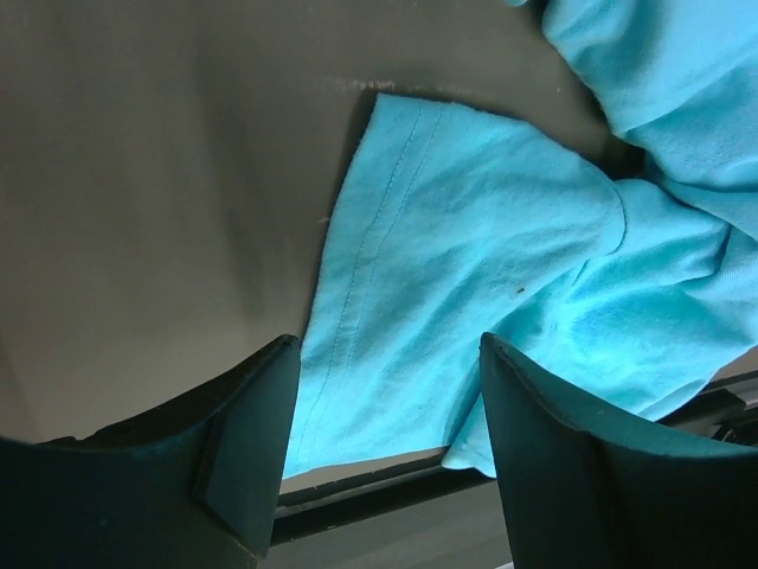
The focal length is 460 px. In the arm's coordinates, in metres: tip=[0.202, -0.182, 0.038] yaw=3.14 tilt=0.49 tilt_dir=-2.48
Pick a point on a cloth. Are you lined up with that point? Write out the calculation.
Cloth: at (471, 228)
Where the gripper would land: (360, 301)
Gap right in the image ≈ 0.039 m
Gap up in the image ≈ 0.026 m
Image right, in the arm's axes = (cos(yaw), sin(yaw)) = (cos(3.14), sin(3.14)) = (-1.000, 0.002)
Image up, in the arm's axes = (-sin(yaw), cos(yaw)) = (-0.002, -1.000)
Move = gap right × image right + gap up × image up = 0.039 × (-1.000, 0.002) + 0.026 × (-0.002, -1.000) = (-0.039, -0.026) m
Goal = tip + move = (0.202, -0.182) + (-0.039, -0.026) = (0.163, -0.208) m
Length of the move = √((-0.039)² + (-0.026)²) = 0.047 m
Lined up (within 0.02 m)? 0.047 ≥ 0.02, so no
